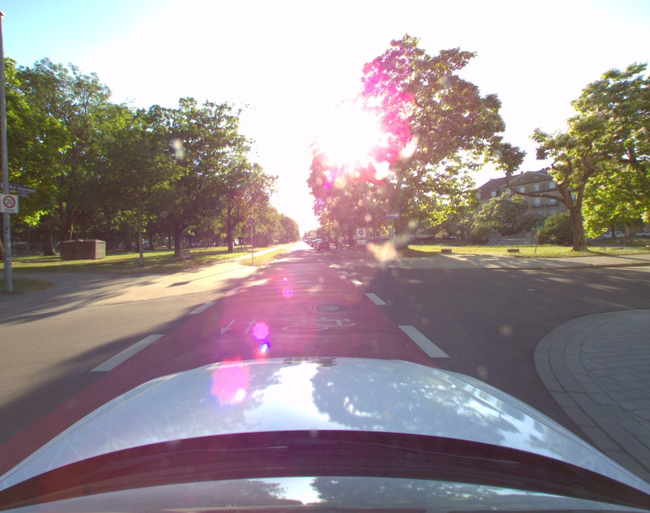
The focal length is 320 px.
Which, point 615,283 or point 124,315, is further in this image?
point 615,283

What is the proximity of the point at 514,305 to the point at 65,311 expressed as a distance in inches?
410

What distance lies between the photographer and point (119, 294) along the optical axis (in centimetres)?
977

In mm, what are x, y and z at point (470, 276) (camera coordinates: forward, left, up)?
(12059, -5173, -669)

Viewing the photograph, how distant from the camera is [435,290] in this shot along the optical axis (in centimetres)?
924

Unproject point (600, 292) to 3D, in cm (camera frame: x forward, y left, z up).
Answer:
(885, -703, -88)

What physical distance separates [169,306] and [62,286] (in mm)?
6320

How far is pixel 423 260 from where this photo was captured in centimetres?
2003

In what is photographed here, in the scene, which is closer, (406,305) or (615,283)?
(406,305)

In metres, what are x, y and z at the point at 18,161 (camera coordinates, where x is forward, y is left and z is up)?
(17.68, 18.23, 5.52)

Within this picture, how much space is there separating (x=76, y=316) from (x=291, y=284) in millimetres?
6002

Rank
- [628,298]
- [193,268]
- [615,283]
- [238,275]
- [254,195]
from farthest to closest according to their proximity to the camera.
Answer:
[254,195], [193,268], [238,275], [615,283], [628,298]

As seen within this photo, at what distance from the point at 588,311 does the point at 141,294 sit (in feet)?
37.3

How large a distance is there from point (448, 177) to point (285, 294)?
2247 cm

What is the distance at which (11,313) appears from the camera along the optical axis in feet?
24.9

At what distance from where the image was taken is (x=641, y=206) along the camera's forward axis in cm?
2880

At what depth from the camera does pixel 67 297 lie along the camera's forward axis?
929 cm

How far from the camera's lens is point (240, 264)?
21077mm

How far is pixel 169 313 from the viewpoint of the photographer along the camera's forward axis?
7.03 meters

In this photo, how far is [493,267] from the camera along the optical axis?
15.5m

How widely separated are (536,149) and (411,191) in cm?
884

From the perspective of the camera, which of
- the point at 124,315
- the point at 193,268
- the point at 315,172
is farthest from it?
the point at 315,172

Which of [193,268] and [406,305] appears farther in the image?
[193,268]
